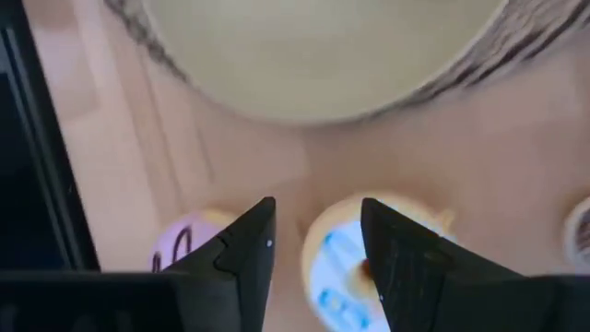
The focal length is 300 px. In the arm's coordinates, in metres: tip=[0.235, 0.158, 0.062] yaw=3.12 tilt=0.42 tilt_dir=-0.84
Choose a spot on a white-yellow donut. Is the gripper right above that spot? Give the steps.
White-yellow donut: at (355, 267)
Where the gripper would land: (350, 189)
Error right in the picture ~ 0.007 m
Error up in the picture ~ -0.040 m
Picture right, in the arm's axes = (cos(yaw), sin(yaw)) = (cos(3.12), sin(3.12)) = (-1.000, 0.022)
Picture up, in the arm's axes = (-sin(yaw), cos(yaw)) = (-0.022, -1.000)
Move = error right * picture right + error up * picture up = 0.007 * (-1.000, 0.022) + (-0.040) * (-0.022, -1.000) = (-0.006, 0.040) m
Goal = tip + move = (0.235, 0.158) + (-0.006, 0.040) = (0.229, 0.198) m
Length of the move = sqrt((-0.006)**2 + 0.040**2) = 0.040 m
Lined up (within 0.02 m)? 0.040 >= 0.02, so no
